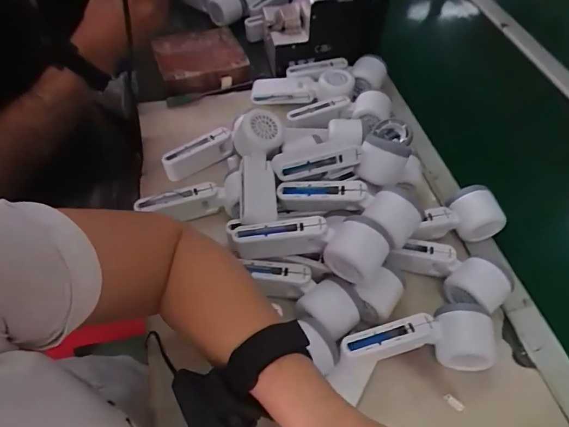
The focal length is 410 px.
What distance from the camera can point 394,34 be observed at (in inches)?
26.07

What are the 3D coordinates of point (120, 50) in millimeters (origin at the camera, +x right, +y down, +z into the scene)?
(-194, -192, 486)

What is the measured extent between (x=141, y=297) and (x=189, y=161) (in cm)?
25.3

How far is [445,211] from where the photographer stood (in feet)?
1.662

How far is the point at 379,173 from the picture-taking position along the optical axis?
1.646 feet

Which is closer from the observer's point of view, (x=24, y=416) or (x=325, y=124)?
(x=24, y=416)

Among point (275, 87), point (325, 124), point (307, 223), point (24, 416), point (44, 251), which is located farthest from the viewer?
point (275, 87)

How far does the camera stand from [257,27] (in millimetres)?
658

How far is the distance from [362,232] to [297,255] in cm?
8.2

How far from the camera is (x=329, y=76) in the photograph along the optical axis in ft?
2.072

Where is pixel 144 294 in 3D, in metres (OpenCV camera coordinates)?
(-0.107, 0.062, 0.313)

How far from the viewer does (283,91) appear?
0.641 meters

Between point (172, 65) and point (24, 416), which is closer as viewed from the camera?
point (24, 416)

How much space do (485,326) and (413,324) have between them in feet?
0.247

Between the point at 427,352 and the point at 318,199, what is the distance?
202 millimetres

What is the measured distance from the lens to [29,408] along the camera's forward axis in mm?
219

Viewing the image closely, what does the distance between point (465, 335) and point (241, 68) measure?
0.490 metres

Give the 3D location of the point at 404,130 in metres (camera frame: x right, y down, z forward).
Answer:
(0.165, -0.114, 0.563)

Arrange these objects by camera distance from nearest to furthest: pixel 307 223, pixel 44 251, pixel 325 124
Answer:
pixel 44 251 → pixel 307 223 → pixel 325 124

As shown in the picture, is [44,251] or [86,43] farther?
[86,43]

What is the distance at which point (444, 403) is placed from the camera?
16.36 inches

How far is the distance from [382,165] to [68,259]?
357 mm

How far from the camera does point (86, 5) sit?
42.2cm
